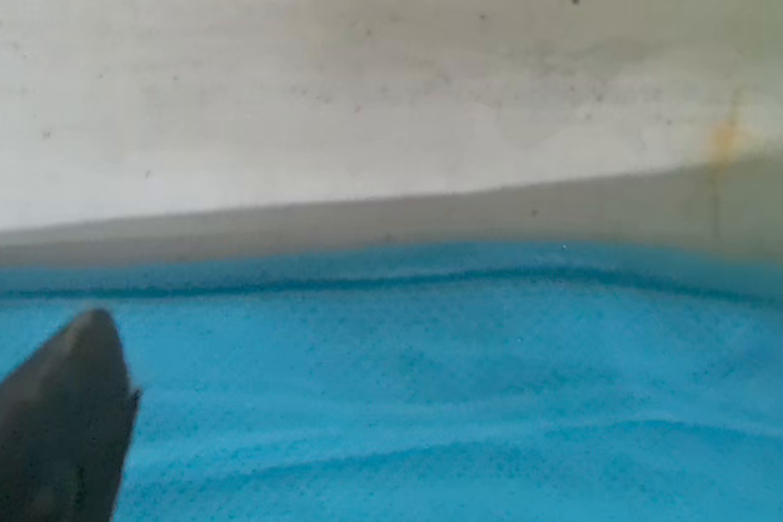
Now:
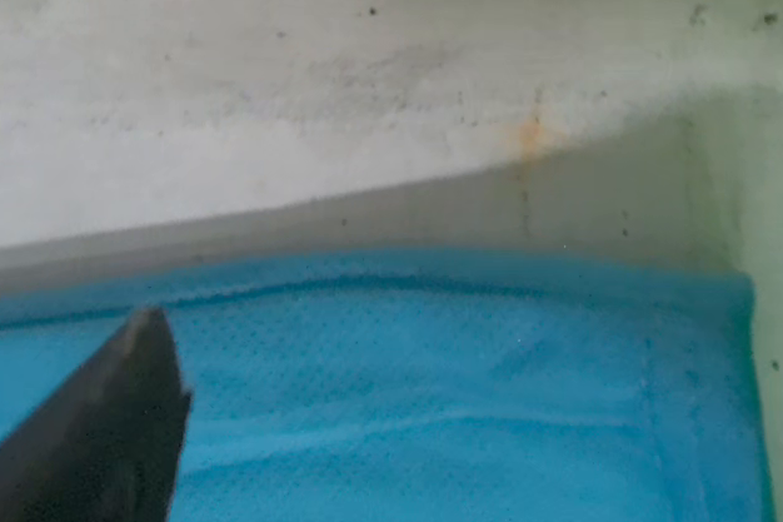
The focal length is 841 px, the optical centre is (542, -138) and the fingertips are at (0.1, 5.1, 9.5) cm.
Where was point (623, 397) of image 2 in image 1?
out of view
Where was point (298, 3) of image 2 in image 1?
out of view
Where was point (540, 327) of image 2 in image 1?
[755, 334]
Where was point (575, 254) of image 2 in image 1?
[776, 263]
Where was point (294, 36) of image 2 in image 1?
[496, 20]
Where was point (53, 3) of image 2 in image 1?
out of view
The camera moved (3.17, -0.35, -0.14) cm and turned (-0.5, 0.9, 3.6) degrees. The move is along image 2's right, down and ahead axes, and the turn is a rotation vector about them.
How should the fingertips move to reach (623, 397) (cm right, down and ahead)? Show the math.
Same point in image 1: out of view, so can't triangulate
Depth ≈ 13.5 cm
Right of the camera ≈ 1.3 cm
Down from the camera ≈ 8.0 cm
From the fingertips = (right, down, depth) − fingertips = (1.3, 8.0, 13.5) − (0.1, 5.1, 9.5) = (1.2, 2.9, 4.0) cm
If I closed now, would that point be between the fingertips? no
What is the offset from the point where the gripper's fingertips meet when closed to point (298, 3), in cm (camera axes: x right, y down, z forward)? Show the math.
Same point in image 1: out of view, so can't triangulate
Depth ≈ 13.5 cm
Right of the camera ≈ -3.9 cm
Down from the camera ≈ 2.1 cm
From the fingertips = (right, down, depth) − fingertips = (-3.9, 2.1, 13.5) − (0.1, 5.1, 9.5) = (-4.0, -3.0, 4.0) cm
If I closed now, would that point be between the fingertips? no
